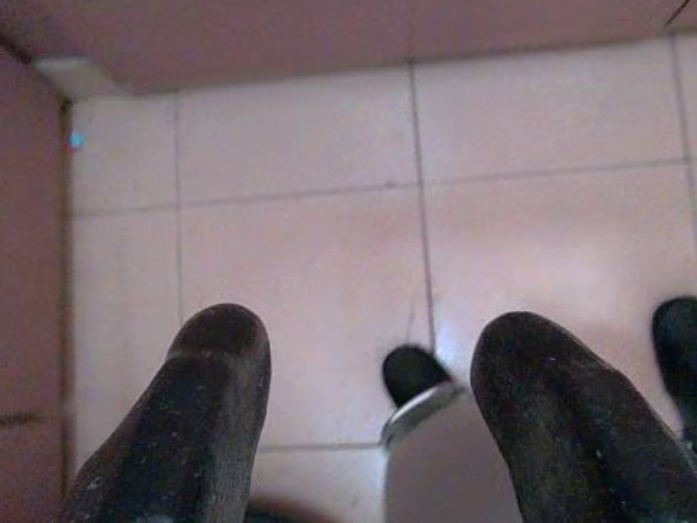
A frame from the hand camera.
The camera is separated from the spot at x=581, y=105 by 0.65 metres.
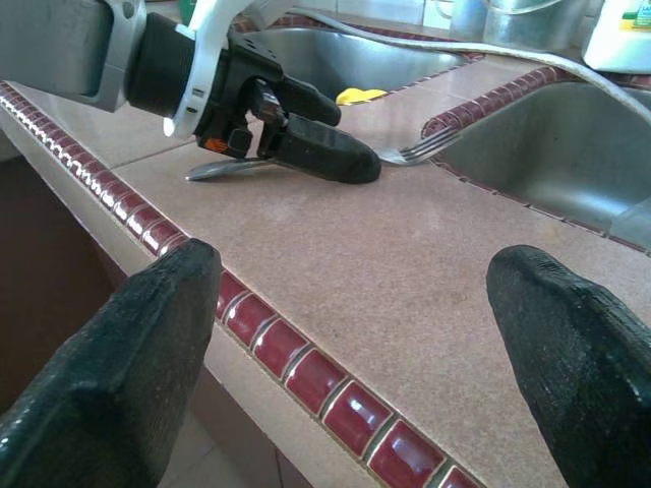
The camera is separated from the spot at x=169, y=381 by 0.07 metres.
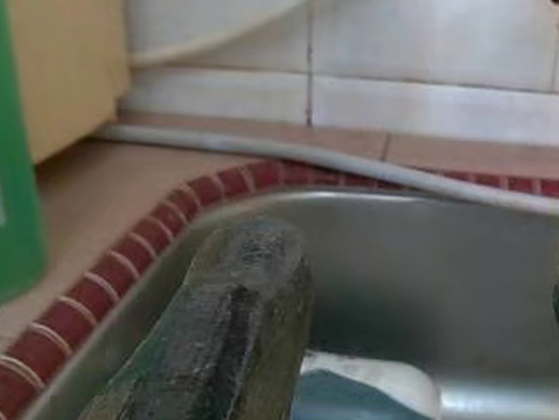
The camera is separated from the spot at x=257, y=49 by 0.47 metres.
